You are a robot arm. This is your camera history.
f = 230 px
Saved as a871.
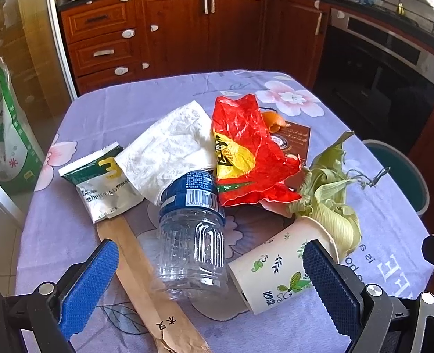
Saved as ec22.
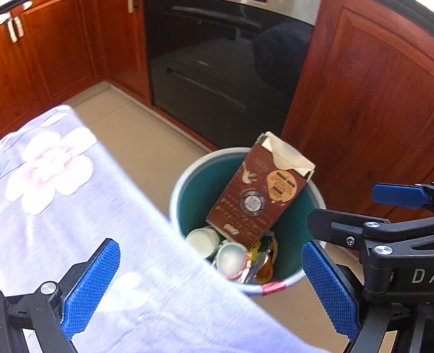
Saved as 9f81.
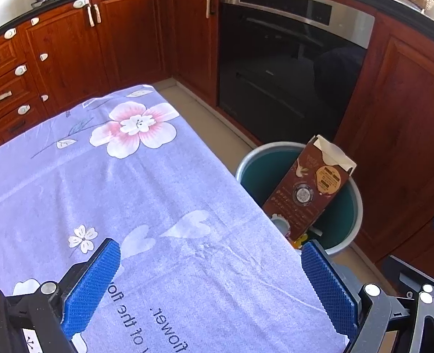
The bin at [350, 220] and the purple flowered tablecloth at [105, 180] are 402 millimetres apart.
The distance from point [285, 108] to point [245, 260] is 609 millimetres.
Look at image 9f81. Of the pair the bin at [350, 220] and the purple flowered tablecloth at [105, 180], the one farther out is the bin.
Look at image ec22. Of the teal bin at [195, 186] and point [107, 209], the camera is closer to point [107, 209].
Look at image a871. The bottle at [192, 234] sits 175 millimetres from the camera.
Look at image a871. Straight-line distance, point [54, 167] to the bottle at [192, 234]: 287 millimetres.
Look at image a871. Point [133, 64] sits 1137 millimetres from the camera.
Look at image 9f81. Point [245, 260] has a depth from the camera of 226 millimetres.
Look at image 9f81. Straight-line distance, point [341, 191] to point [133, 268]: 379 millimetres.
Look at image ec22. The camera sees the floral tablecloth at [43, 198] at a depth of 230 millimetres.
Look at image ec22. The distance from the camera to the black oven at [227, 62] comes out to 556 millimetres.
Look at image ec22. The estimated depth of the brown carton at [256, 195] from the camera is 366 millimetres.
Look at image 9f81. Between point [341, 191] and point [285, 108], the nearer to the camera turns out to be point [341, 191].
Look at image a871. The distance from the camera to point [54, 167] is 303 millimetres.
